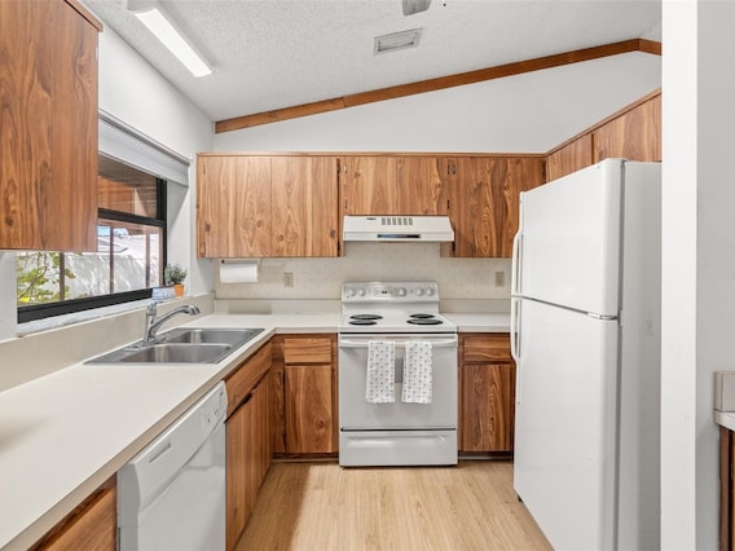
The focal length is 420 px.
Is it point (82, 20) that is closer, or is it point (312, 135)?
point (82, 20)

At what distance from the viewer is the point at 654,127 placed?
1.86 m

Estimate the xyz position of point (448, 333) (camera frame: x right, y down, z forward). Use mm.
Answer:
(515, 368, 2685)

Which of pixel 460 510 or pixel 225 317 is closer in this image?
pixel 460 510

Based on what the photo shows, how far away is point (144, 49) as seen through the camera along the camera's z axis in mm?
2155

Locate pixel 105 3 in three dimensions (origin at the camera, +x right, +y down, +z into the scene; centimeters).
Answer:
(-111, -115, 177)

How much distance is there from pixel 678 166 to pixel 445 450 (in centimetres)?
207

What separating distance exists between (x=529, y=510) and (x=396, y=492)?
723mm

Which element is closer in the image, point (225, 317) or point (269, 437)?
point (269, 437)

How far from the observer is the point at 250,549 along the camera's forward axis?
194 centimetres

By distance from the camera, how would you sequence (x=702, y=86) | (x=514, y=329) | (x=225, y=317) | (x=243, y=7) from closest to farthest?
1. (x=702, y=86)
2. (x=243, y=7)
3. (x=514, y=329)
4. (x=225, y=317)

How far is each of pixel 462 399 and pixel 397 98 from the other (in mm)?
2278

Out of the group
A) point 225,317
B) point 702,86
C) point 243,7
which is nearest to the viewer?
point 702,86

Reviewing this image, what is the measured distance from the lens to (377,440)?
8.73 feet

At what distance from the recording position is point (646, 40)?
3180 mm

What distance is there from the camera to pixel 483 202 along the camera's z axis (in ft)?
9.98

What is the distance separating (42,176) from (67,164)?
0.33 feet

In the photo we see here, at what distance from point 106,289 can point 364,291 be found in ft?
5.55

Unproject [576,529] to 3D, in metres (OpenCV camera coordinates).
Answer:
(0.81, 0.99, 1.63)

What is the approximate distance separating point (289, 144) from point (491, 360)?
86.2 inches

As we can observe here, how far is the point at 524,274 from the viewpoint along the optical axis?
2.21m

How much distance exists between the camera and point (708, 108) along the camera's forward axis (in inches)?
46.3

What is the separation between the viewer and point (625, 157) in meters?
2.08
